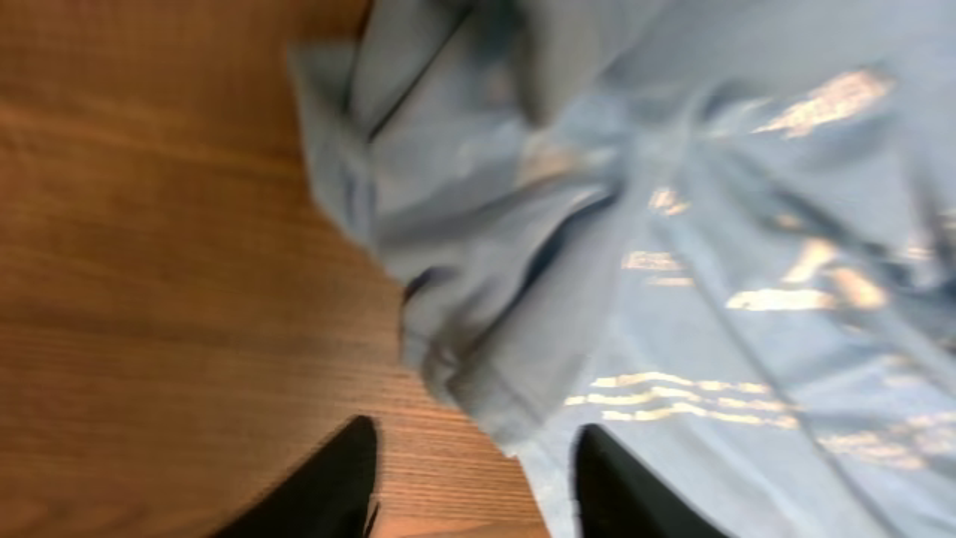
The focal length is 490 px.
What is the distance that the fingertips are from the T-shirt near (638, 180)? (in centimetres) 12.0
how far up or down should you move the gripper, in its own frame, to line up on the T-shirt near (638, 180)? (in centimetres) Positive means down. -2.4
